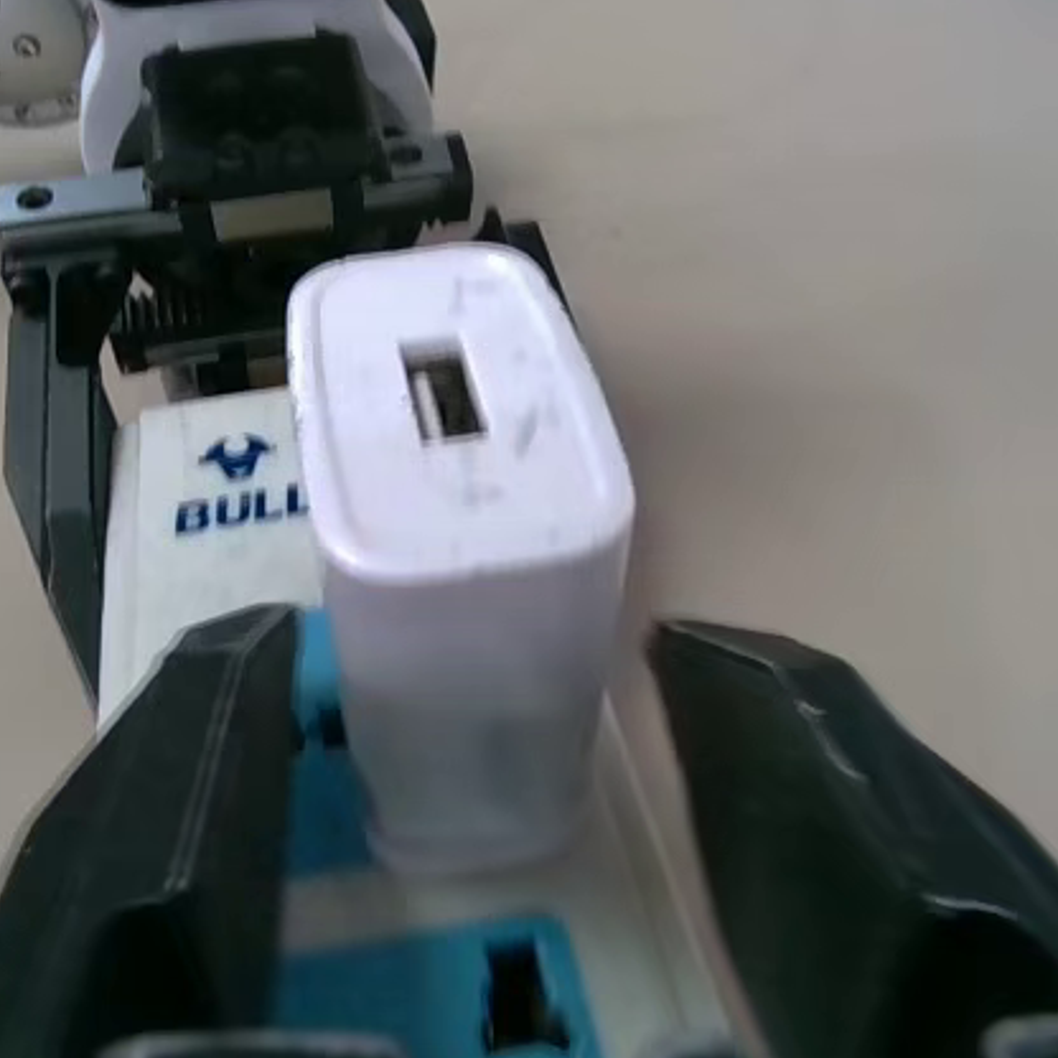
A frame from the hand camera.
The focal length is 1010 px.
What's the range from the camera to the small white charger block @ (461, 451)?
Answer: The small white charger block @ (461, 451) sits 7.9 centimetres from the camera.
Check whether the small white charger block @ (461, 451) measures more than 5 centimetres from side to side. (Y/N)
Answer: N
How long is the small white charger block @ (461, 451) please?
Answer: The longest measurement of the small white charger block @ (461, 451) is around 6.0 centimetres.
